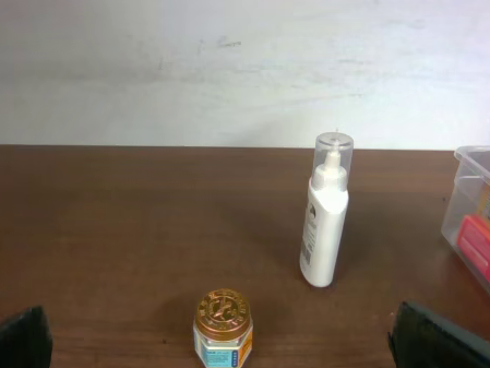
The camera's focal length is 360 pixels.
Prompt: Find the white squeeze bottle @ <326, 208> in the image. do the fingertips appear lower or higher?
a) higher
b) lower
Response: b

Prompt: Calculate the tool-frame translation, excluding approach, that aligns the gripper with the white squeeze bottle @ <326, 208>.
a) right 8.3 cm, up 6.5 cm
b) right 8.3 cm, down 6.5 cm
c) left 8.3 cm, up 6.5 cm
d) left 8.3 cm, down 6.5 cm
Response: b

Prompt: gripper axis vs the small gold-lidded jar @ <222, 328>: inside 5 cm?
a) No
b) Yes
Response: a

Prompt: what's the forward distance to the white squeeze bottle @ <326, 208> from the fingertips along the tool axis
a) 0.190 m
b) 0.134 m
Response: a

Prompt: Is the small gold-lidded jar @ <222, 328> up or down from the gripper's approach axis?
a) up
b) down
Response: b

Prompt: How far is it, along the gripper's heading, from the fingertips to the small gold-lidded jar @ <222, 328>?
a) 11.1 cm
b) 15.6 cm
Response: a

